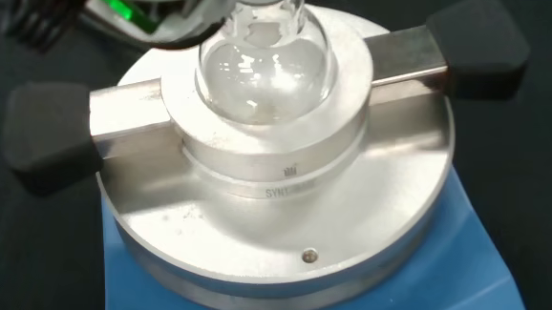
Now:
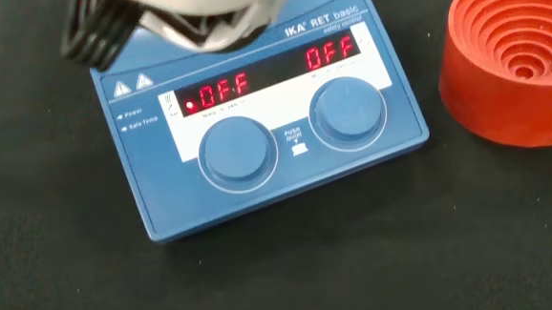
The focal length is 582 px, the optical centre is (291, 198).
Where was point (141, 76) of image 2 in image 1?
out of view
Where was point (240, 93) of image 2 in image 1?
out of view
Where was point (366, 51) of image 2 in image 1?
out of view
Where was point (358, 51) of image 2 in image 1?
out of view
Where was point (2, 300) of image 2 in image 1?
out of view
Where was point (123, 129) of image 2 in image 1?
out of view
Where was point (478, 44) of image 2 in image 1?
out of view
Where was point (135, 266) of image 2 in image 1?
out of view
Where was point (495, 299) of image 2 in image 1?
out of view
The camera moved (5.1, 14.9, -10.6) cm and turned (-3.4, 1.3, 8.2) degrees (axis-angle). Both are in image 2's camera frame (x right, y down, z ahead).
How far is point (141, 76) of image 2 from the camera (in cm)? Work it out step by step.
In image 1: out of view, so can't triangulate
Depth ≈ 31.6 cm
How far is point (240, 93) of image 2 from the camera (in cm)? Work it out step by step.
In image 1: out of view, so can't triangulate
Depth ≈ 31.5 cm
